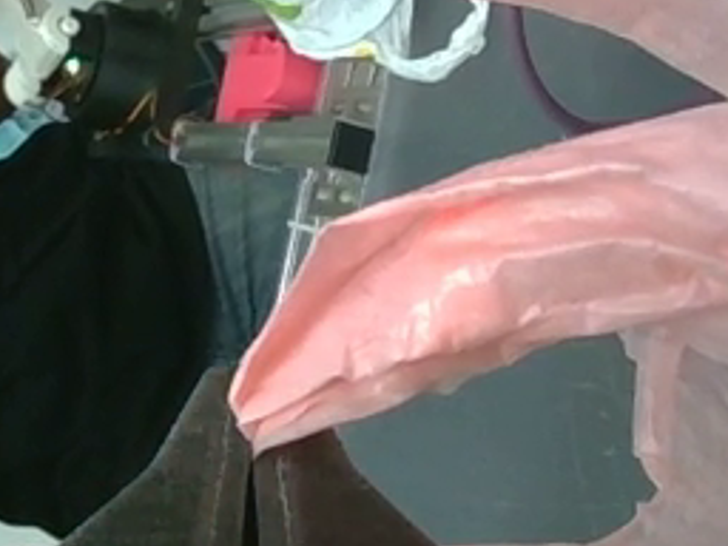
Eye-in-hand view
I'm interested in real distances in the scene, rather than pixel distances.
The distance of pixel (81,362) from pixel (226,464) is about 41.2 inches.
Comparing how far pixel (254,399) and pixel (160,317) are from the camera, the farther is pixel (160,317).
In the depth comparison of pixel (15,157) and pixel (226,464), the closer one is pixel (226,464).
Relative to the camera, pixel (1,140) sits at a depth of 46.8 inches.
